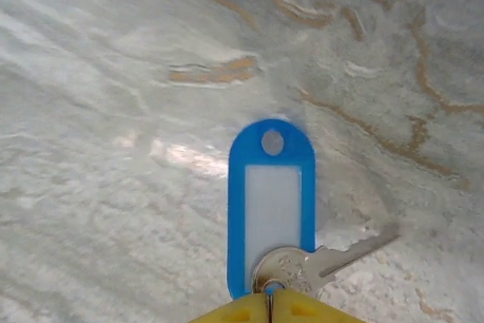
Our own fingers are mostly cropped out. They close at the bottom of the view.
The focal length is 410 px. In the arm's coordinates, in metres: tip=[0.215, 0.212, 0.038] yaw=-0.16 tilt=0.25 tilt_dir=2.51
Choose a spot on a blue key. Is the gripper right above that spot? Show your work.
Blue key: pixel (271, 194)
Where the gripper would land: (285, 261)
Error right in the picture ~ -0.004 m
Error up in the picture ~ 0.019 m
Picture right, in the arm's axes = (cos(yaw), sin(yaw)) = (cos(-0.16), sin(-0.16)) = (0.987, -0.159)
Picture up, in the arm's axes = (-sin(yaw), cos(yaw)) = (0.159, 0.987)
Move = error right * picture right + error up * picture up = -0.004 * (0.987, -0.159) + 0.019 * (0.159, 0.987) = (-0.001, 0.019) m
Target = tip + move = (0.215, 0.212) + (-0.001, 0.019) = (0.214, 0.231) m
Length of the move = sqrt((-0.001)**2 + 0.019**2) = 0.019 m
Lined up (within 0.02 m)? 0.019 < 0.02, so yes
